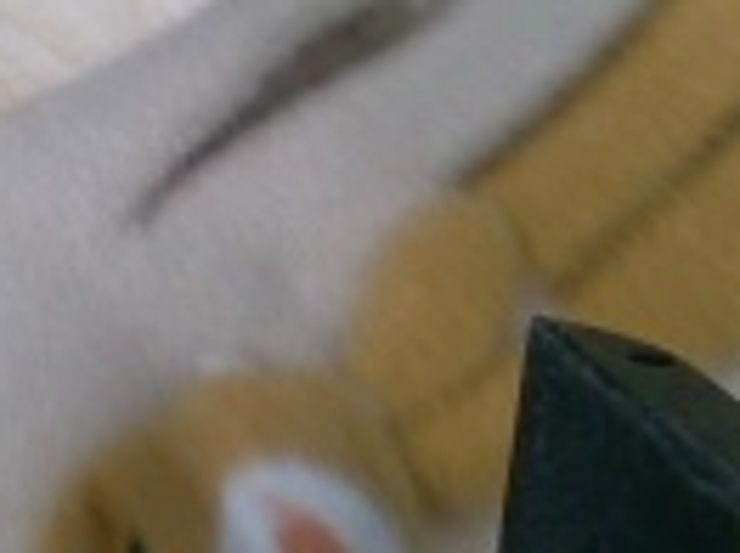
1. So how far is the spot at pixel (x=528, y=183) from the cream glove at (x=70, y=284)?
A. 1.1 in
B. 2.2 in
B
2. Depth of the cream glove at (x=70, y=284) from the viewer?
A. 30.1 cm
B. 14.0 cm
B
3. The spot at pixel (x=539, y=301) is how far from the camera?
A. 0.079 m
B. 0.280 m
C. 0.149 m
C
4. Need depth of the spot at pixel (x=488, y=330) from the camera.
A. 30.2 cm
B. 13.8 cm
B
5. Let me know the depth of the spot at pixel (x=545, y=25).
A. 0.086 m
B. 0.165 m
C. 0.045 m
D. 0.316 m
B
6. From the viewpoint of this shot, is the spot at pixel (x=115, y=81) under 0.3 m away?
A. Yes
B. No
A
